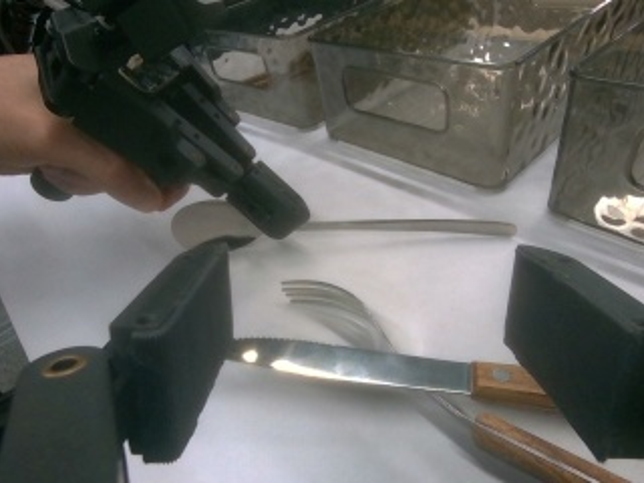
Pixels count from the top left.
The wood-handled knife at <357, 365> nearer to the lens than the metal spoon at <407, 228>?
yes
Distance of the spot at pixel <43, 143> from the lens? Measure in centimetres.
Relative to the camera, the spot at pixel <43, 143> sits at a depth of 20.1 cm.
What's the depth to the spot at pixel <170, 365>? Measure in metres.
The depth of the spot at pixel <170, 365> is 0.066 m.
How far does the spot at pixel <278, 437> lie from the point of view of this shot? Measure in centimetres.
Measured from the camera, the spot at pixel <278, 437> is 16.6 cm away.
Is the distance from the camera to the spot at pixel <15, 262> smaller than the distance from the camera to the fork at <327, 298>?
no
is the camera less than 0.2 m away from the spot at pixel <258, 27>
no
